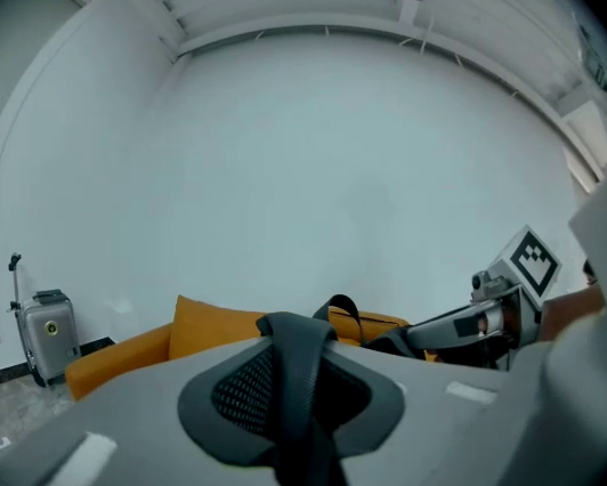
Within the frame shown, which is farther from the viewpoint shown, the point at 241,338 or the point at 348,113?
the point at 348,113

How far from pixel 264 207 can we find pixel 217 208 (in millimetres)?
276

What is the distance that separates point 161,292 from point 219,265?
1.591ft

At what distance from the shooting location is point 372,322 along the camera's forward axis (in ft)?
1.99

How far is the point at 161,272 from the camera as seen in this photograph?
0.87m

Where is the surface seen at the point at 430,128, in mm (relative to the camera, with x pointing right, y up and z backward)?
(797, 732, -849)

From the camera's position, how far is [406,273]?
2.513ft

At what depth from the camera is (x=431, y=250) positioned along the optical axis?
76.8 centimetres

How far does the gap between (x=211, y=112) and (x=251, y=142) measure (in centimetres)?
48.3

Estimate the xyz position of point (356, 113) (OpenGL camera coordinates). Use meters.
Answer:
(0.320, 0.777, -0.892)

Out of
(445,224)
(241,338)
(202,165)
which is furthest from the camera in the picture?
(202,165)

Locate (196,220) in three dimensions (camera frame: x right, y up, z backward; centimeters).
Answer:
(-61.0, 13.7, -88.9)

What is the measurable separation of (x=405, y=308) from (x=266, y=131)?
1224 millimetres

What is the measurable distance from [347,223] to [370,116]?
0.69 meters

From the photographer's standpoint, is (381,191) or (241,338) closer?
(241,338)

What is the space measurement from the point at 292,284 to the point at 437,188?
3.065 feet

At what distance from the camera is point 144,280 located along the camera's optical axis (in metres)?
0.88

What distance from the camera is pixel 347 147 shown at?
0.87 meters

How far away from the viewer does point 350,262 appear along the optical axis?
796 mm

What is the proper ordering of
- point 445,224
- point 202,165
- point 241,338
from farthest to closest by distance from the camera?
point 202,165 > point 445,224 > point 241,338

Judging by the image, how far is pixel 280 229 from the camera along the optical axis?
844mm

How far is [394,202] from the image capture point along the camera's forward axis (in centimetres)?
81.4

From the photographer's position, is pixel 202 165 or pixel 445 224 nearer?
pixel 445 224
